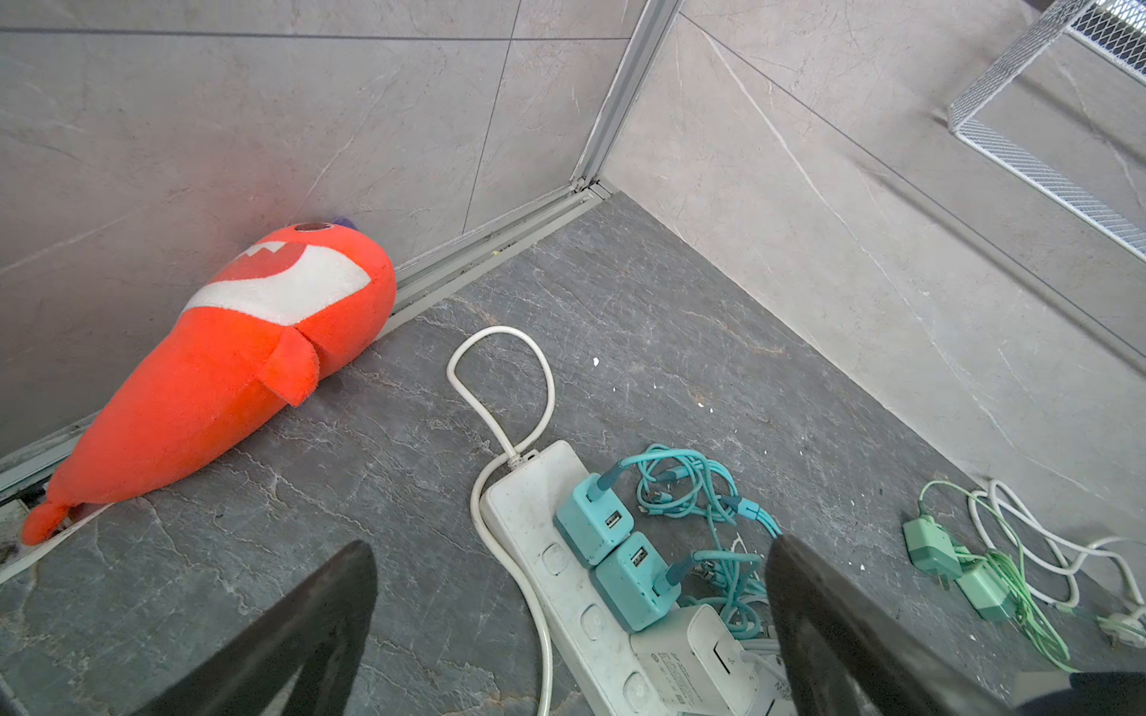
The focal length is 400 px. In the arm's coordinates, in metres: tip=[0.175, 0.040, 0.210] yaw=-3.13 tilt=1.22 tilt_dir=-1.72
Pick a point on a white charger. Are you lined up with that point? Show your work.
White charger: at (702, 675)
Going straight down, the gripper lands at: (429, 658)
Gap right in the picture ≈ 0.127 m
Gap up in the picture ≈ -0.010 m
Picture right, in the arm's axes = (cos(yaw), sin(yaw)) = (cos(-3.13), sin(-3.13)) = (-1.000, -0.012)
Picture up, in the arm's axes = (-sin(yaw), cos(yaw)) = (0.012, -1.000)
Move = gap right * picture right + gap up * picture up = 0.127 * (-1.000, -0.012) + (-0.010) * (0.012, -1.000) = (-0.127, 0.008) m
New position = tip + move = (0.175, 0.040) + (-0.127, 0.008) = (0.048, 0.048) m
Distance to move = sqrt((-0.127)^2 + 0.008^2) = 0.127 m
Lined up (within 0.02 m)? 0.127 >= 0.02, so no
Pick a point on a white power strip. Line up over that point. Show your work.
White power strip: at (523, 500)
Going straight down, the gripper lands at: (429, 658)
Gap right in the picture ≈ 0.040 m
Gap up in the picture ≈ 0.081 m
Picture right, in the arm's axes = (cos(yaw), sin(yaw)) = (cos(-3.13), sin(-3.13)) = (-1.000, -0.012)
Picture up, in the arm's axes = (-sin(yaw), cos(yaw)) = (0.012, -1.000)
Move = gap right * picture right + gap up * picture up = 0.040 * (-1.000, -0.012) + 0.081 * (0.012, -1.000) = (-0.039, -0.081) m
New position = tip + move = (0.175, 0.040) + (-0.039, -0.081) = (0.136, -0.041) m
Distance to move = sqrt((-0.039)^2 + (-0.081)^2) = 0.090 m
Lined up to begin with (within 0.02 m)? 0.090 >= 0.02, so no
